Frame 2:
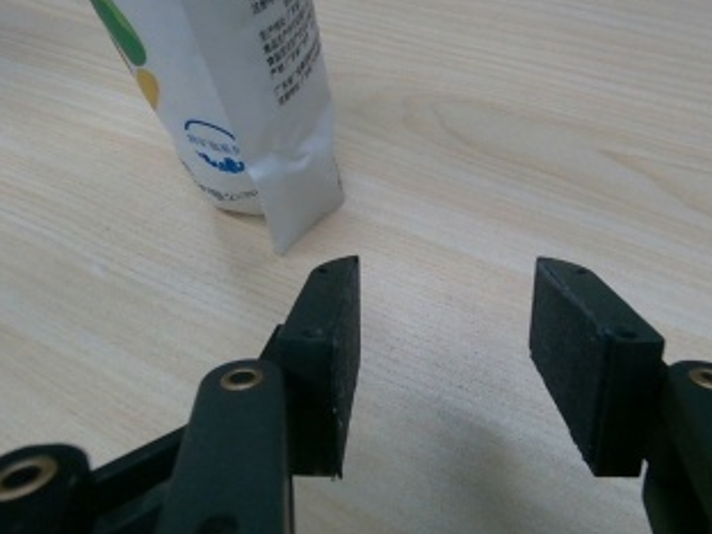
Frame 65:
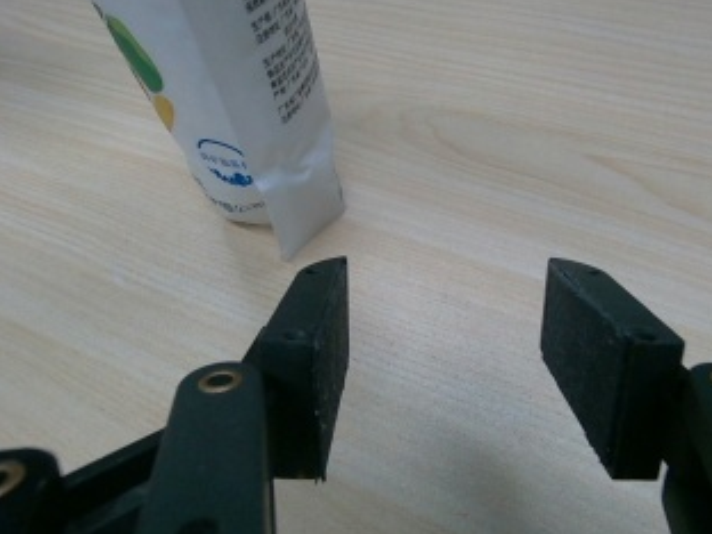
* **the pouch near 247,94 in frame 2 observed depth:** 4.6 inches.
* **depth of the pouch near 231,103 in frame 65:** 4.9 inches.
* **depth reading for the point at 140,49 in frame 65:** 4.8 inches.
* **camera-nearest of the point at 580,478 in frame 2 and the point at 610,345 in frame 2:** The point at 610,345 in frame 2.
